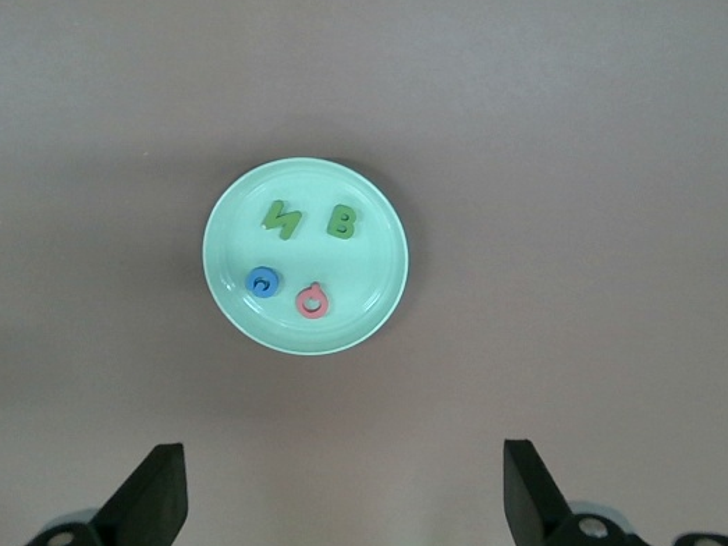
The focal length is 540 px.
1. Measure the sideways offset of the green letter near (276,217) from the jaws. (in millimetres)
88 millimeters left
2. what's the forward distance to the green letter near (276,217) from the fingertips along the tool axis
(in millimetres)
About 373 millimeters
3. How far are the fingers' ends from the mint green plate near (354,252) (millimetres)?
About 381 millimeters
